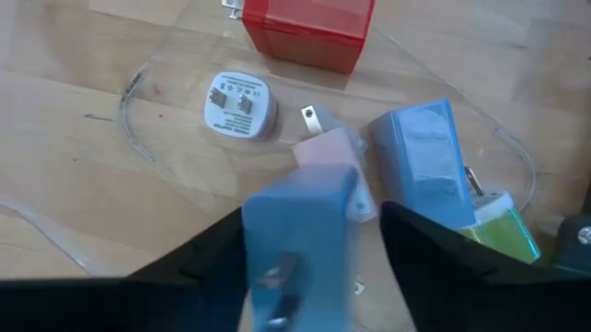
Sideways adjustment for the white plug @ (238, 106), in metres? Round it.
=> 0.04 metres to the left
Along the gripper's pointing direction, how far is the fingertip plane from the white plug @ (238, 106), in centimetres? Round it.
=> 4 centimetres
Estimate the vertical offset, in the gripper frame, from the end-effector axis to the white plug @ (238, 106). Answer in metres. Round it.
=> 0.03 metres up
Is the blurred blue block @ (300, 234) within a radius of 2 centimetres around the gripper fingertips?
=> nope
